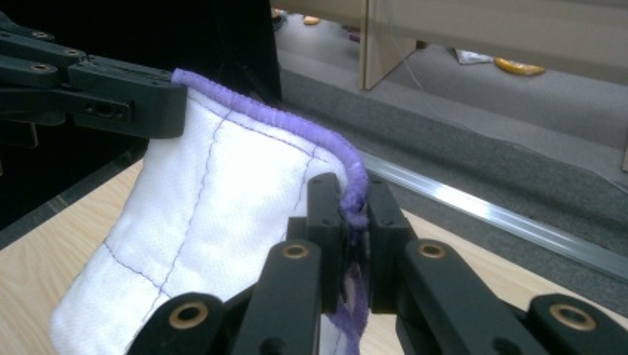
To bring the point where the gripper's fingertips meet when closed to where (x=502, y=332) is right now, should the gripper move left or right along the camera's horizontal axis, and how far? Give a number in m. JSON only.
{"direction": "right", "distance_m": 0.019}

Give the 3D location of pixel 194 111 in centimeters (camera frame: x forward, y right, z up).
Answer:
(13.7, -5.1, 2.8)

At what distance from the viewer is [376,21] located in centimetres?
145.9

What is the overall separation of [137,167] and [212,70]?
1.00 m

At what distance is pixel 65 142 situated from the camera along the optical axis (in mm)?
1167

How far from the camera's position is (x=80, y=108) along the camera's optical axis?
121 millimetres

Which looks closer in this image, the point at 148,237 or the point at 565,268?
the point at 148,237

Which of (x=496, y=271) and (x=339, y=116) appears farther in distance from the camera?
(x=339, y=116)

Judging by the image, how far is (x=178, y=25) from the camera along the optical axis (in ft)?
3.90

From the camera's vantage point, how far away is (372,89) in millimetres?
1715

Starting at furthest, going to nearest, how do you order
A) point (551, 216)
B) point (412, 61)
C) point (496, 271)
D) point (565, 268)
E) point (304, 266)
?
point (412, 61) → point (551, 216) → point (565, 268) → point (496, 271) → point (304, 266)

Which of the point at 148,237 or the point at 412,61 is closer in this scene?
the point at 148,237

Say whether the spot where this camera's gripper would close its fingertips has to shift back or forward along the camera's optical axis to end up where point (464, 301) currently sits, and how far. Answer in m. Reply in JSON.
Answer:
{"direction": "back", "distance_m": 0.059}

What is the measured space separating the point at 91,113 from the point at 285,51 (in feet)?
6.97

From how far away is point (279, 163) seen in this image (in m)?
0.12

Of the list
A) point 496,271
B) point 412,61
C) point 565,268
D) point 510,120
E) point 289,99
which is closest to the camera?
point 496,271

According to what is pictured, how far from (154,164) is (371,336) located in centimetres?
27.1

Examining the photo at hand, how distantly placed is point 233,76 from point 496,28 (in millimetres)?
1103

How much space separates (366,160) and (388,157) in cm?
10.4

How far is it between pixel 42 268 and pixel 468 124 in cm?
153.5

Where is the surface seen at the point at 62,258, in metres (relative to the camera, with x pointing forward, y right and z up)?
(0.412, -0.323, -0.104)

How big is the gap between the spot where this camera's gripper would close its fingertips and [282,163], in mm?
26

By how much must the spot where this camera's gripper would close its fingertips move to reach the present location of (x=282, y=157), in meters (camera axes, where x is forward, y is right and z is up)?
(0.009, -0.021, 0.014)

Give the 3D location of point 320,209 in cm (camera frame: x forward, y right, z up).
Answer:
(8.1, 0.2, -0.8)

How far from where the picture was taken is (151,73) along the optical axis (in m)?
0.14

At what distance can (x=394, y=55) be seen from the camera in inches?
68.74

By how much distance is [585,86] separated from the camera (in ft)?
5.26
